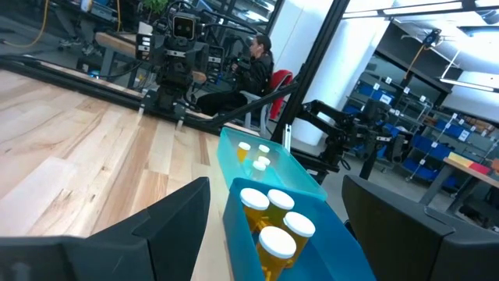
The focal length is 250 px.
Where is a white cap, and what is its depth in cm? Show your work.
Position in the image: (277, 243)
Edges: (260, 234), (294, 251)
Span in the image = sqrt((294 - 260)^2 + (251 - 234)^2) = 38 px
Real span: about 4.4 cm
Depth = focal length * real span / span in the image = 250 * 4.4 / 38 = 28.9 cm
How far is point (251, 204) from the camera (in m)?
0.354
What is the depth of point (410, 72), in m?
4.788
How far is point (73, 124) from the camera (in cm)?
49.0
